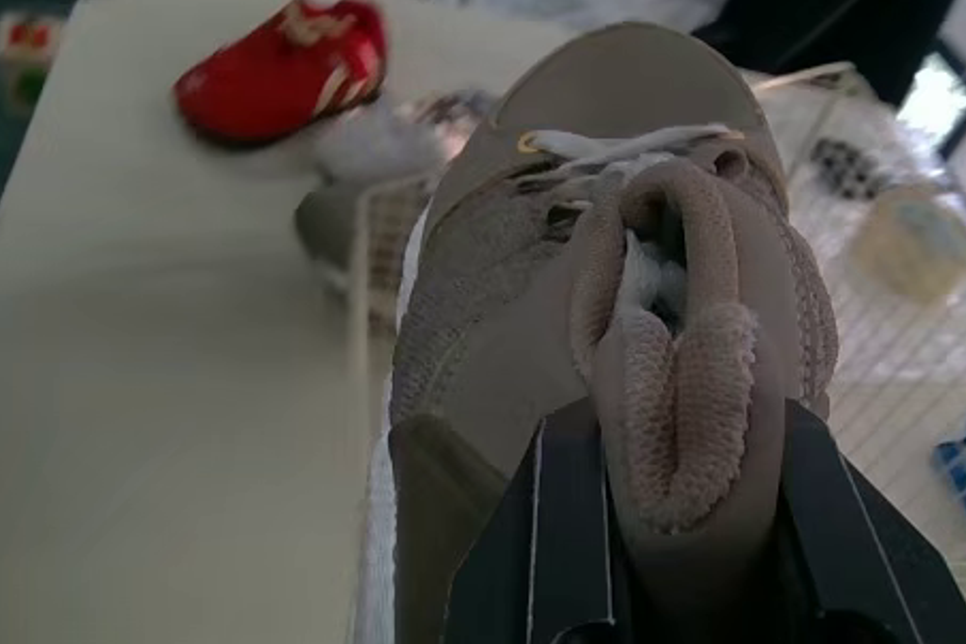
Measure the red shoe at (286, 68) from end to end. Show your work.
Real size ≈ 15.4 cm
Edge pixels: (182, 112), (383, 28)
Size in pixels = √((383 - 182)² + (112 - 28)²) = 218 px
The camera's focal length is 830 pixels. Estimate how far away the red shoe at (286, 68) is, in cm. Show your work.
Depth = focal length · real size / size in pixels = 830 · 15.4 / 218 = 58.6 cm
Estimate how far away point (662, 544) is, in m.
0.067
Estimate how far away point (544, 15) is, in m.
0.965
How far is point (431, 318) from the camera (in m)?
0.138
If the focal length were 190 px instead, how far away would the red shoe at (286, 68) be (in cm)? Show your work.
Depth = focal length · real size / size in pixels = 190 · 15.4 / 218 = 13.4 cm
